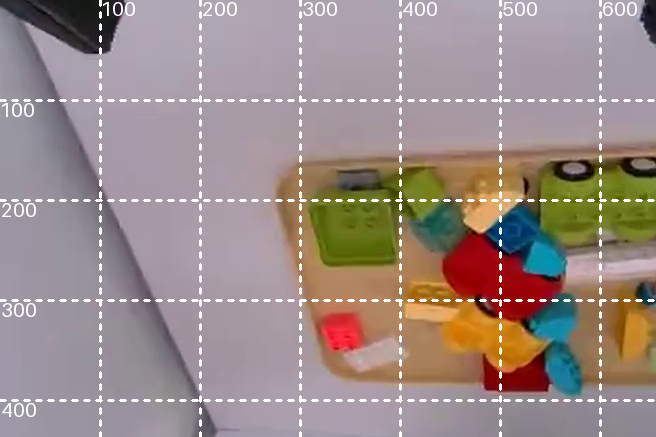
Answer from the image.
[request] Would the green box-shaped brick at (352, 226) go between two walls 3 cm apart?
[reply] No.
